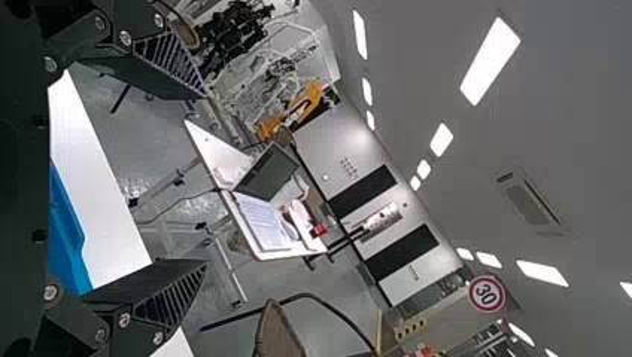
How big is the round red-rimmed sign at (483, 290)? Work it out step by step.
Physical size ≈ 49.7 cm
Opposite edges: (474, 281), (501, 308)
Apparent size = √((501 - 474)² + (308 - 281)²) = 38 px
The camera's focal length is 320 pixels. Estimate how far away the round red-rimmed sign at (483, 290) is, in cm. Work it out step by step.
Distance = focal length · physical size / apparent size = 320 · 49.7 / 38 = 418.5 cm
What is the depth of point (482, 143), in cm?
411.2
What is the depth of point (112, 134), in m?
2.107
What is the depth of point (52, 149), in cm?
43.9
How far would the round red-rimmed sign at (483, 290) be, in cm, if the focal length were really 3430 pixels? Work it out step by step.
Distance = focal length · physical size / apparent size = 3430 · 49.7 / 38 = 4486.1 cm
